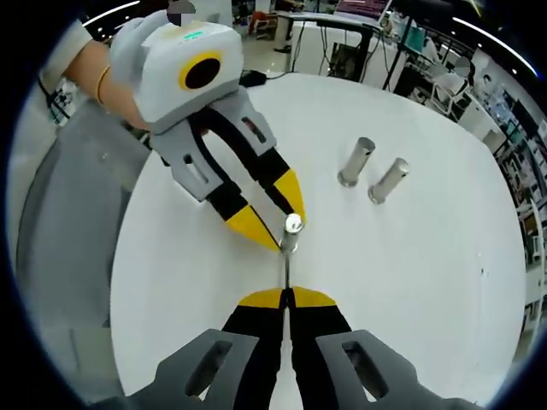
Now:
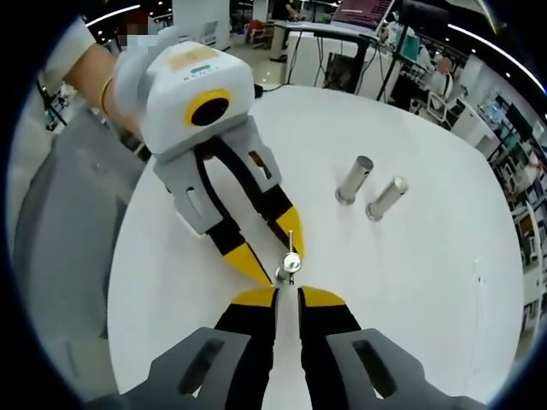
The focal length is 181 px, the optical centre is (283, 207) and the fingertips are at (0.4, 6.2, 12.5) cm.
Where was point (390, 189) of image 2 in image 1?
[391, 171]
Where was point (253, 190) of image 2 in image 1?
[248, 156]
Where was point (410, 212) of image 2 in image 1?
[413, 197]
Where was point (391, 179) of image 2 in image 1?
[392, 162]
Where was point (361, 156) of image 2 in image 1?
[362, 138]
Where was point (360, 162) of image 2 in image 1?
[361, 143]
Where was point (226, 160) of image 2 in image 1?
[220, 130]
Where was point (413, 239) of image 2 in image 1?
[416, 223]
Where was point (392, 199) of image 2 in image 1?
[394, 181]
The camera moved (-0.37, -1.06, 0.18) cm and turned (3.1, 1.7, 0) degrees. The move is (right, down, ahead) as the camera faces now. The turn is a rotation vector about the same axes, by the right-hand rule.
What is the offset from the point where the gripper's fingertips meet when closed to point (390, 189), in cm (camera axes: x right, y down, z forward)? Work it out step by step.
Same point in image 1: (391, 171)
Lens distortion: too large to triangulate
Depth by eye: about 16.3 cm
Right of the camera: about 11.0 cm
Down from the camera: about -1.9 cm
From the fingertips = (right, down, depth) - fingertips = (11.0, -1.9, 16.3) - (0.4, 6.2, 12.5) = (10.6, -8.1, 3.8) cm
If I closed now, would that point be between the fingertips? no
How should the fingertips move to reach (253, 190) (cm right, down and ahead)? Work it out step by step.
Same point in image 1: (248, 156)
Lens distortion: too large to triangulate
Depth by eye: about 13.7 cm
Right of the camera = (x - centre x) * depth / focal length = (253 - 283) * 13.7 / 181 = -2.3 cm
Down from the camera = (y - centre y) * depth / focal length = (190 - 207) * 13.7 / 181 = -1.3 cm
From the fingertips = (right, down, depth) - fingertips = (-2.3, -1.3, 13.7) - (0.4, 6.2, 12.5) = (-2.7, -7.5, 1.2) cm
If I closed now, would that point be between the fingertips? no
